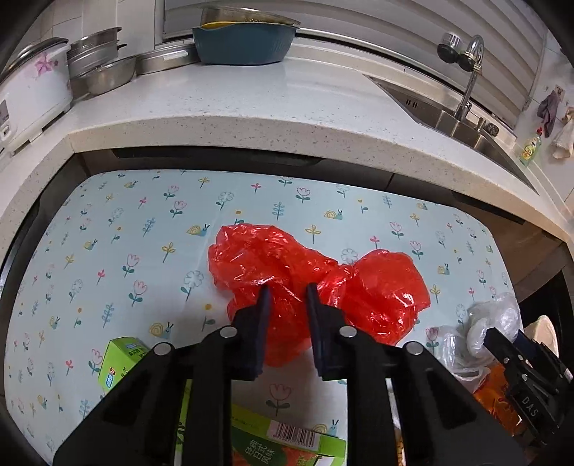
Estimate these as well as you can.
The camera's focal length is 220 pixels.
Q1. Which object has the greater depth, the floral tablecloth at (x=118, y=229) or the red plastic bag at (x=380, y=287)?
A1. The floral tablecloth

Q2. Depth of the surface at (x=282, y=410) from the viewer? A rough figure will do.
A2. Approximately 0.11 m

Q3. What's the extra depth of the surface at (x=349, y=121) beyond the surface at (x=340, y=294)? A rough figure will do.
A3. Approximately 0.10 m

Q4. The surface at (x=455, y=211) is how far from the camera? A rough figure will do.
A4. Approximately 0.26 m

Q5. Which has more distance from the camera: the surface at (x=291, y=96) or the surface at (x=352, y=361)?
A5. The surface at (x=291, y=96)

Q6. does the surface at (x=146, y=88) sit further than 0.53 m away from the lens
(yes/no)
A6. No

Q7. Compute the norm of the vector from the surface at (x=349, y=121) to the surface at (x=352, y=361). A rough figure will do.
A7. Approximately 0.24 m

